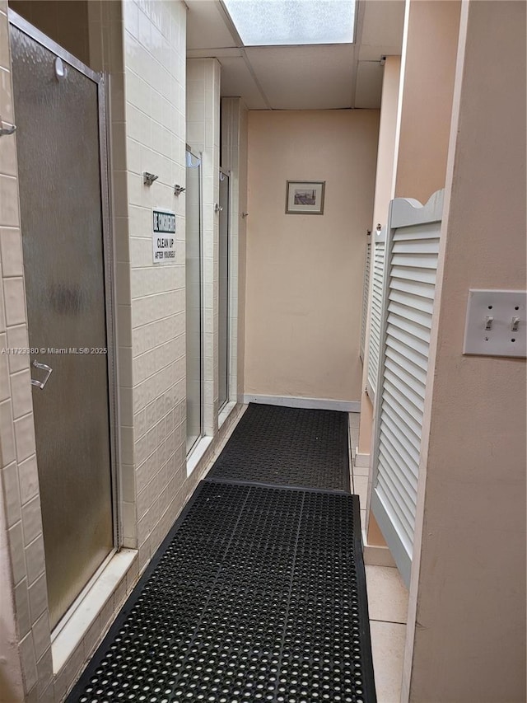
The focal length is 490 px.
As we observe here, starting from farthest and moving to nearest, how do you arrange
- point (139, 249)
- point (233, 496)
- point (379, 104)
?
1. point (379, 104)
2. point (233, 496)
3. point (139, 249)

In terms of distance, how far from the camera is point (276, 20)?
7.75 feet

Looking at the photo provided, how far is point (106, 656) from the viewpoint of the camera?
1.60 meters

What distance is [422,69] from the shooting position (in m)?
1.88

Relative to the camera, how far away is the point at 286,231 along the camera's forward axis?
4.01 metres

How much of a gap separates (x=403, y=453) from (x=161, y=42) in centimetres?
185

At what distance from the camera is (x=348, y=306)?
4039mm

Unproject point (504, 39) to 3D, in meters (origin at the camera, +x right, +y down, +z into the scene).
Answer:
(0.43, -0.56, 0.89)

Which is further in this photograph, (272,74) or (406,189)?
(272,74)

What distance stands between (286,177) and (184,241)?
181 cm

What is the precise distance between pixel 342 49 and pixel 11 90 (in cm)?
210

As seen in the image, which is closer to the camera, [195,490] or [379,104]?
[195,490]

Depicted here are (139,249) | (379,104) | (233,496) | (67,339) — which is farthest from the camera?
(379,104)

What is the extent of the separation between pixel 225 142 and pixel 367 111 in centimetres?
111

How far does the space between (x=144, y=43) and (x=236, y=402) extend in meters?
2.72

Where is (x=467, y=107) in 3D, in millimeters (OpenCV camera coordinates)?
(375, -449, 910)

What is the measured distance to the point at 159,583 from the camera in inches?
76.8

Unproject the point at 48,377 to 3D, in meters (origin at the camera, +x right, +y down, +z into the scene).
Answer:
(-0.64, 0.08, 1.47)

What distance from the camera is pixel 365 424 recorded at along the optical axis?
9.98 feet

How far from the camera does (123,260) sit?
181cm

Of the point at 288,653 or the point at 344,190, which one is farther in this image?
the point at 344,190

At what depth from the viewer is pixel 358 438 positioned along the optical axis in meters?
3.36

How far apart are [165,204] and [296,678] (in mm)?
1829
